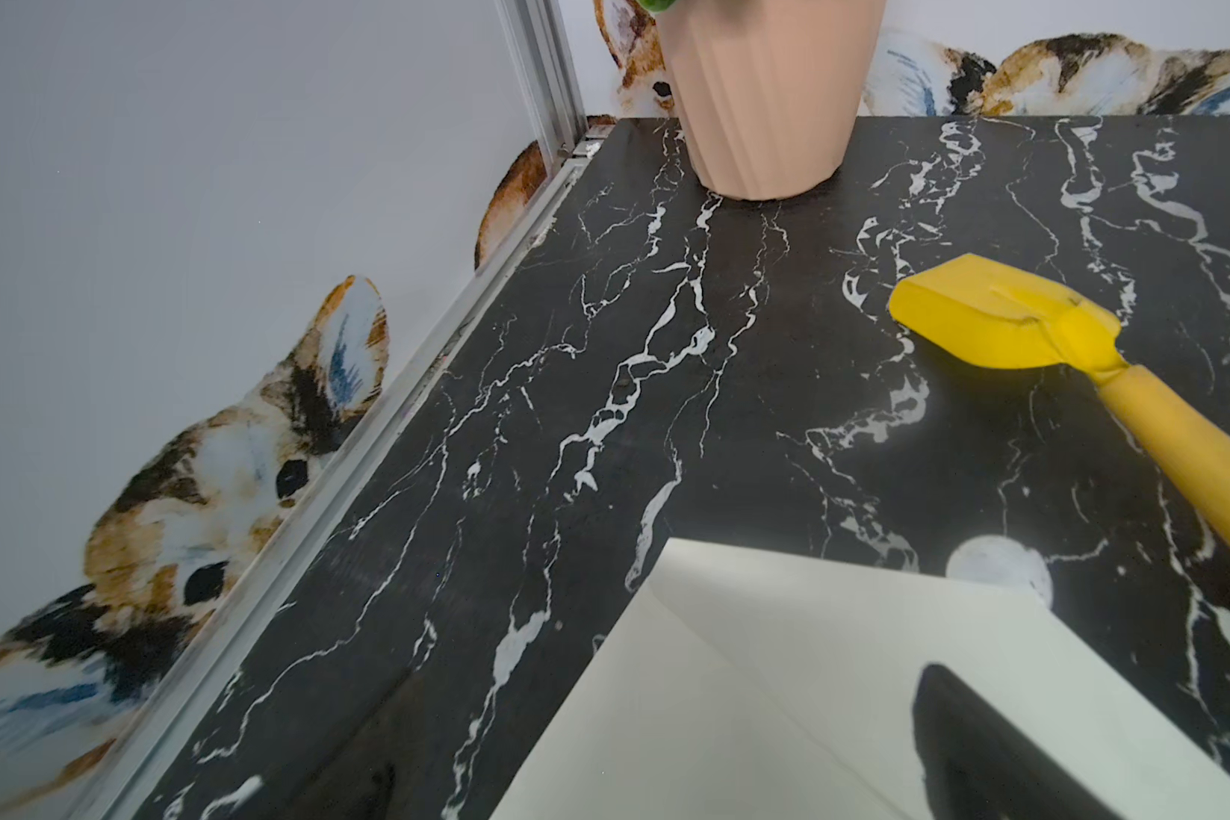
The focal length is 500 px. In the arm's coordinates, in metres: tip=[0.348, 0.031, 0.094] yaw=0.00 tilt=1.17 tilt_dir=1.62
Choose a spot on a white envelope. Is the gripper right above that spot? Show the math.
White envelope: pixel (724, 747)
Where the gripper would land: (704, 761)
Error right in the image ≈ 0.006 m
Error up in the image ≈ 0.004 m
Image right, in the arm's axes = (cos(yaw), sin(yaw)) = (cos(0.00), sin(0.00)) = (1.000, 0.000)
Image up, in the arm's axes = (-sin(yaw), cos(yaw)) = (0.000, 1.000)
Move = error right · image right + error up · image up = 0.006 · (1.000, 0.000) + 0.004 · (0.000, 1.000) = (0.006, 0.004) m
Goal = tip + move = (0.348, 0.031) + (0.006, 0.004) = (0.354, 0.035) m
Length of the move = √(0.006² + 0.004²) = 0.007 m
Lined up (within 0.02 m)? 0.007 < 0.02, so yes
